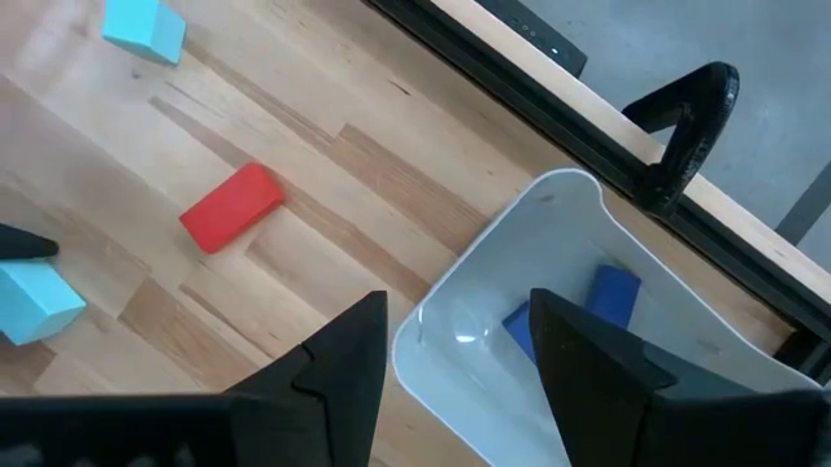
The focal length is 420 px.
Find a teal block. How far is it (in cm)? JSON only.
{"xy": [42, 304], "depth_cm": 26.2}
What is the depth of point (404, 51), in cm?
28.4
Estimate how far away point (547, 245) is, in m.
0.286
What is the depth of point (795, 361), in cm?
27.7
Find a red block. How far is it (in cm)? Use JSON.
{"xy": [247, 196], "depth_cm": 27.3}
